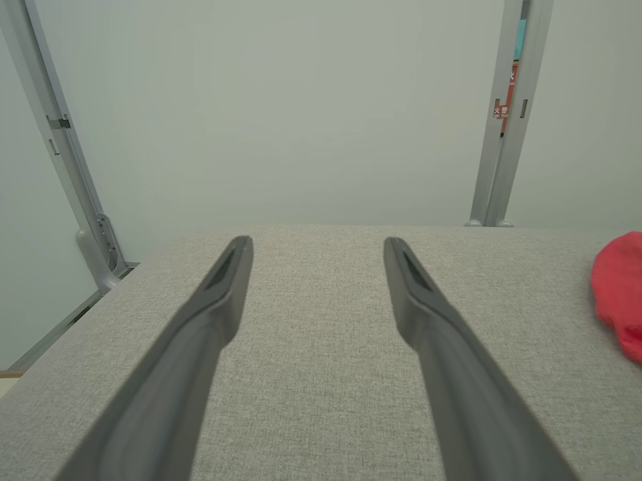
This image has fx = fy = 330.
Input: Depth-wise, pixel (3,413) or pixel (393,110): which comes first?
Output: The closer one is pixel (3,413).
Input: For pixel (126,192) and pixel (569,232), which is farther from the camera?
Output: I'd go with pixel (126,192).
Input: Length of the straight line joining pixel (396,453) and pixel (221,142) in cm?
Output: Close to 70.6 centimetres.
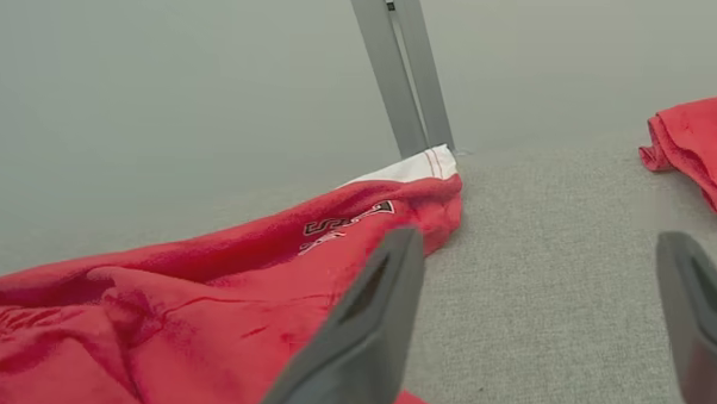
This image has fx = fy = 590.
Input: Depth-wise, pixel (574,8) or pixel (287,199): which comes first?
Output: The closer one is pixel (287,199).
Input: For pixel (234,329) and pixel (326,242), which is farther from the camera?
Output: I'd go with pixel (326,242).
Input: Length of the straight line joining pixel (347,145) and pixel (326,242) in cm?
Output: Close to 48.3 centimetres.
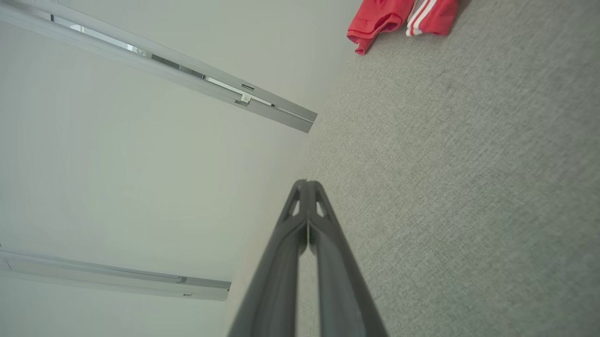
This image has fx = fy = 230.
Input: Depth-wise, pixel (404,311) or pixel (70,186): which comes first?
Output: The closer one is pixel (404,311).
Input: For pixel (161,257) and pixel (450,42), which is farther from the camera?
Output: I'd go with pixel (161,257).
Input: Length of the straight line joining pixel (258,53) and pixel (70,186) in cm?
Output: Close to 79.8 centimetres.
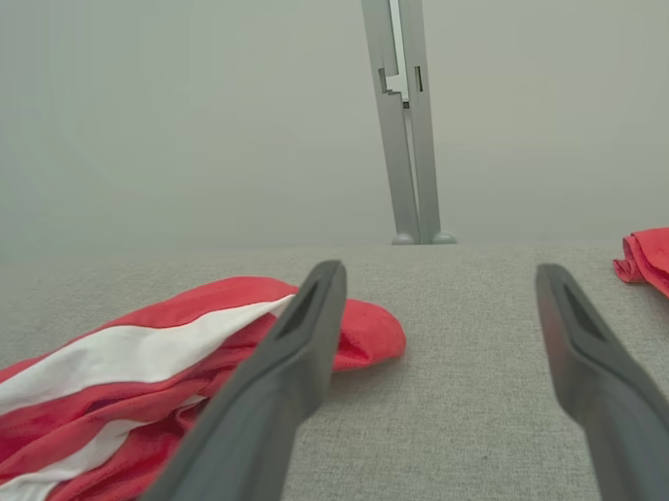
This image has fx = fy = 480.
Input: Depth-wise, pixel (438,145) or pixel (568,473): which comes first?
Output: The closer one is pixel (568,473).
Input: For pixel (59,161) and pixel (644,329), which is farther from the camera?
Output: I'd go with pixel (59,161).
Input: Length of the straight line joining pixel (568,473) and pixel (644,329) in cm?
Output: Close to 12.8 centimetres.
